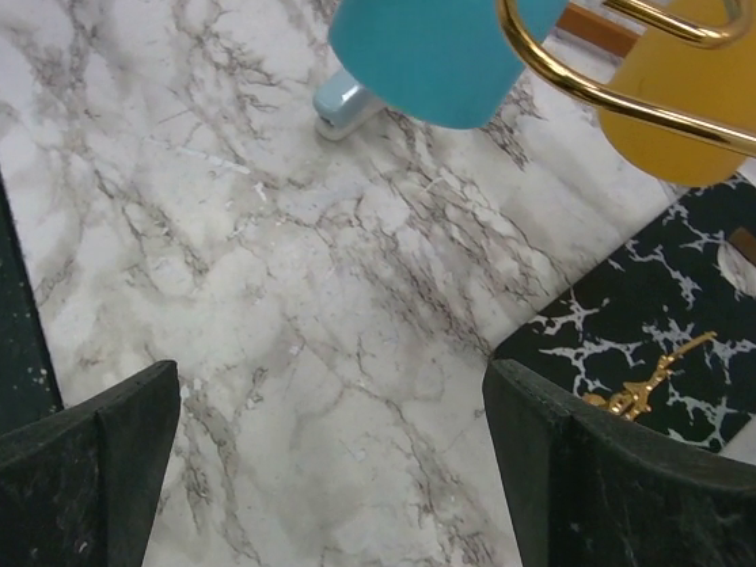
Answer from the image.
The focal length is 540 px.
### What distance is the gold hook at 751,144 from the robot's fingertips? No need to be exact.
107 millimetres

